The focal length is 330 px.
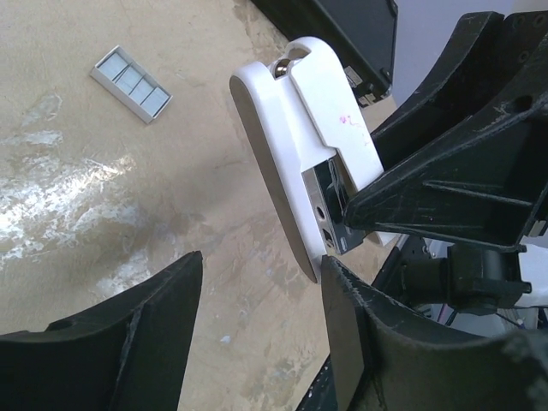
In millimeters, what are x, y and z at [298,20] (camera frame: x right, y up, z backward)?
(23, 225, -396)

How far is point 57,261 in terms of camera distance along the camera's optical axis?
211 millimetres

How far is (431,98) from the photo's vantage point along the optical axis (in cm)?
17.0

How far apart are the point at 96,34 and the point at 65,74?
0.046 meters

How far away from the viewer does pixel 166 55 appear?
297 millimetres

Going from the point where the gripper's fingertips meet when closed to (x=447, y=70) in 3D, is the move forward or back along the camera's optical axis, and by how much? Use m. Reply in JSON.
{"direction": "forward", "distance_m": 0.021}

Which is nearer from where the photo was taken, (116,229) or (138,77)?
(116,229)

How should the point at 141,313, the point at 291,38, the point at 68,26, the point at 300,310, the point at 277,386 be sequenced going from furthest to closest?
the point at 291,38 > the point at 300,310 > the point at 277,386 > the point at 68,26 > the point at 141,313

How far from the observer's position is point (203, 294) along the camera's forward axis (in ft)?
0.908

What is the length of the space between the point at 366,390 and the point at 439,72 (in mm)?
161

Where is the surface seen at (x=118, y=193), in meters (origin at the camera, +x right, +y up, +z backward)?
(-0.119, 0.011, -0.245)

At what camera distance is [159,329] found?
93mm

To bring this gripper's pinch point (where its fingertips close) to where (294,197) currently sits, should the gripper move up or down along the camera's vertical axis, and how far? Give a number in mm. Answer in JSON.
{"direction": "up", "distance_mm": 29}

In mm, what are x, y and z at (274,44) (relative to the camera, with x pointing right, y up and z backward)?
(-6, 199, -404)

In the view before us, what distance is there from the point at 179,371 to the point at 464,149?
137mm

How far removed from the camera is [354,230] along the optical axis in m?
0.157

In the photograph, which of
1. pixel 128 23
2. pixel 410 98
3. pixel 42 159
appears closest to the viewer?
pixel 410 98

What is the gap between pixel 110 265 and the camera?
9.12 inches

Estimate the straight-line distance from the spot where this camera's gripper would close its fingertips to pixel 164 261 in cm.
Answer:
13.9

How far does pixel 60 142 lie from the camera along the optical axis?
22.5cm

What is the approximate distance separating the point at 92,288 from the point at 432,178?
0.712 feet

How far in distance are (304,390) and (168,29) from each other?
370 millimetres

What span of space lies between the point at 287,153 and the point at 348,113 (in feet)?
0.094

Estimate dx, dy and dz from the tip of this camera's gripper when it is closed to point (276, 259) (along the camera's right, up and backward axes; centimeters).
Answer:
(0.5, -2.7, -19.2)

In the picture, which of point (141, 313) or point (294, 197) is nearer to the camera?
point (141, 313)

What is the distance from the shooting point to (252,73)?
0.373ft

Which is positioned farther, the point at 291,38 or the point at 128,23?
the point at 291,38
